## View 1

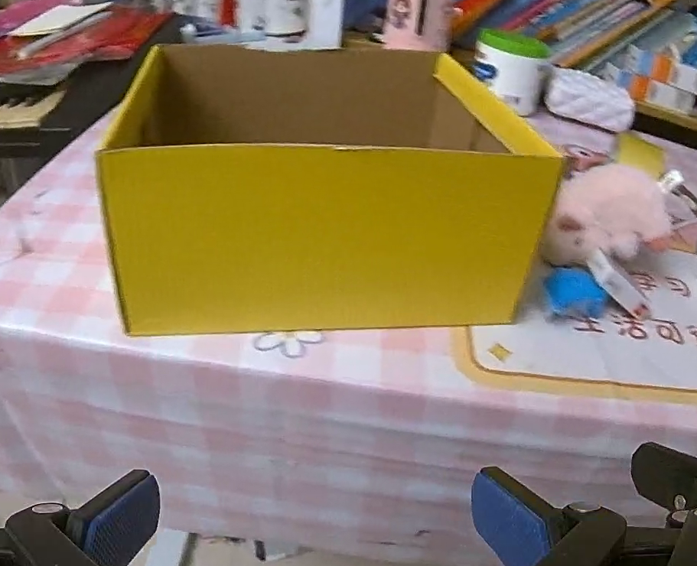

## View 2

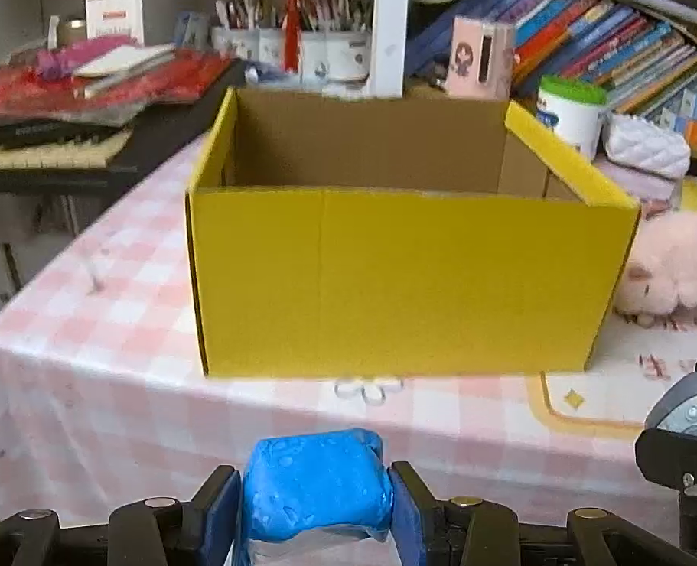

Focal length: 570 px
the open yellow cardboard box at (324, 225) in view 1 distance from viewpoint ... 28 cm
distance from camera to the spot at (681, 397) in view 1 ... 32 cm
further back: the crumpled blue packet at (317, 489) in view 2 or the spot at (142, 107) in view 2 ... the spot at (142, 107) in view 2
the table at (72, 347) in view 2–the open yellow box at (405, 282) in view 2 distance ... 21 cm
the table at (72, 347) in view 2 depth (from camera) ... 33 cm
